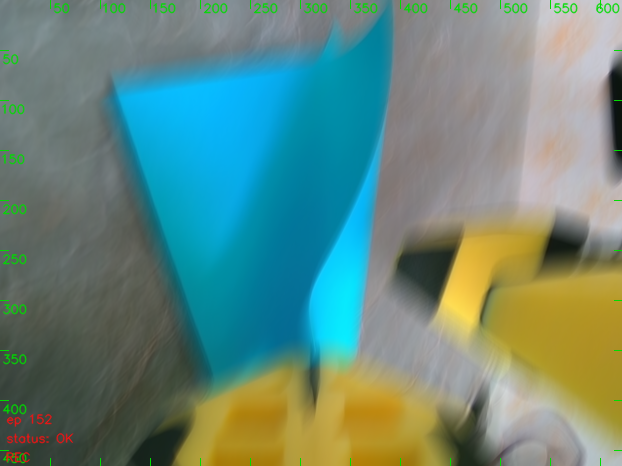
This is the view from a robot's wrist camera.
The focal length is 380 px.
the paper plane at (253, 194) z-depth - 9.2 cm
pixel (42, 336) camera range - 6.3 cm
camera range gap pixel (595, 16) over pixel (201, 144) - 38.5 cm
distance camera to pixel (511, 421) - 66.4 cm
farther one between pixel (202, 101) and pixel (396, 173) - pixel (396, 173)
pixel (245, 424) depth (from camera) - 7.2 cm
